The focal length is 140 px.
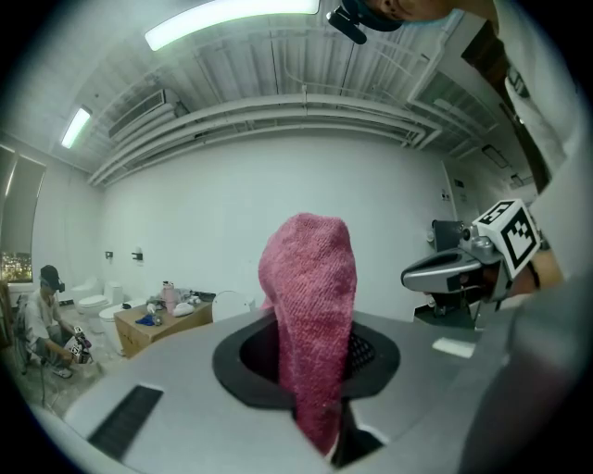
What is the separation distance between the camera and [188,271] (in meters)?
1.337

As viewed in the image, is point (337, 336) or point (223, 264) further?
point (223, 264)

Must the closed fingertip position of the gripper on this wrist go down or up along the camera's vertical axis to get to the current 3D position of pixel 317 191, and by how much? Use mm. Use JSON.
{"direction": "up", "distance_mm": 504}

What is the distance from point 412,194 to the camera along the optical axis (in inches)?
53.08

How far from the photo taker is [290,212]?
4.494ft

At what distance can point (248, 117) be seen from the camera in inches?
45.29

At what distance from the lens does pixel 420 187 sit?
135.5 centimetres

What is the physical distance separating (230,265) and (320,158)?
4.854 ft

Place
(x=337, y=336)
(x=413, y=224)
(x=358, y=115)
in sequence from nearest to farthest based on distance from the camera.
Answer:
(x=337, y=336)
(x=358, y=115)
(x=413, y=224)

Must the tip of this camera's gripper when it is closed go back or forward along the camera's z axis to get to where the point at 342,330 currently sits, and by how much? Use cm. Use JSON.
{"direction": "back", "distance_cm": 4.4}

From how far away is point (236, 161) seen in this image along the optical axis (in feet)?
4.774

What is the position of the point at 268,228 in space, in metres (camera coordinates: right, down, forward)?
(-0.278, -0.070, 1.361)

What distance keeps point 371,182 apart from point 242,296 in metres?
1.686

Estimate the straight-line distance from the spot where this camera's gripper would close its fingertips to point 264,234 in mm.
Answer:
1288

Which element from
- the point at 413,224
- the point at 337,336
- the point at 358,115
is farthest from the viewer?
the point at 413,224

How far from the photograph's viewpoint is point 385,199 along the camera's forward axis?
1351mm

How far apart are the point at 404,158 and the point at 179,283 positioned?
10.343ft

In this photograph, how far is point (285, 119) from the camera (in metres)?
1.315

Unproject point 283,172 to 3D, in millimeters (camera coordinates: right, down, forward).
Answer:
(-133, -668, 1416)

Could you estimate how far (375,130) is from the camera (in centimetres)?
128.0

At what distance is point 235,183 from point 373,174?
1534mm

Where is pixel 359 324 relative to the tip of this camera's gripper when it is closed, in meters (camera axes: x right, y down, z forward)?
(0.029, -0.001, -0.040)

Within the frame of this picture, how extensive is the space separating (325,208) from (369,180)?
0.609 m

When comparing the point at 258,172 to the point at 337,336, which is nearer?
the point at 337,336

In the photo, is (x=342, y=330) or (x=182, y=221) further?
(x=182, y=221)

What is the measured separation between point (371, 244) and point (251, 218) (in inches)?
48.41

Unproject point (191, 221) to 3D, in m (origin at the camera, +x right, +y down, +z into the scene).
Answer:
(-1.211, -0.157, 1.397)
